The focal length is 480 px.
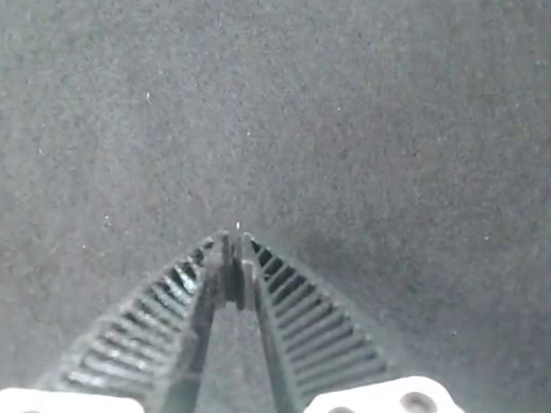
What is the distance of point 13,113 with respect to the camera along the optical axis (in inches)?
5.96

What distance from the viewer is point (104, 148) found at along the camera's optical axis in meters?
0.148

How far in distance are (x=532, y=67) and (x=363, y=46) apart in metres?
0.046

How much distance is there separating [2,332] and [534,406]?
157 millimetres

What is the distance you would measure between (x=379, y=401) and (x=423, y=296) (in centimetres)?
6.4

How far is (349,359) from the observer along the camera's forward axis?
0.289 feet

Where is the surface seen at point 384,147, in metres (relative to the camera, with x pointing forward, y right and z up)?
(0.137, 0.031, 0.017)

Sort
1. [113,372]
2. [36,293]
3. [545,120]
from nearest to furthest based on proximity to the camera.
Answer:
[113,372], [545,120], [36,293]

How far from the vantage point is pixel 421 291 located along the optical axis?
5.37 inches

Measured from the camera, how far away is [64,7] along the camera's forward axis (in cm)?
14.9

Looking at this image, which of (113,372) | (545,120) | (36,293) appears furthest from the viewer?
(36,293)

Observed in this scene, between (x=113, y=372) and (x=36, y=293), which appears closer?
(x=113, y=372)

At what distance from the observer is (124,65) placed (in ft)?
0.481

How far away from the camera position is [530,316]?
0.133 meters

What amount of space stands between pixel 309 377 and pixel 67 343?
9.7cm

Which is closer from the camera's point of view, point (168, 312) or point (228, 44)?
point (168, 312)

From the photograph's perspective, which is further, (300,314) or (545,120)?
(545,120)

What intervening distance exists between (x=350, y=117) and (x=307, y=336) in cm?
6.9

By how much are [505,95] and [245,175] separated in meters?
0.076

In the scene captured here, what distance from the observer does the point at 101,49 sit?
14.7cm

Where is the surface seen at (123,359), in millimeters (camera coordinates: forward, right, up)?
(88, -27, -27)

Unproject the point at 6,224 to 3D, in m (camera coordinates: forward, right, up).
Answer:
(0.152, -0.085, -0.006)

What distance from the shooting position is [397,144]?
13.7cm
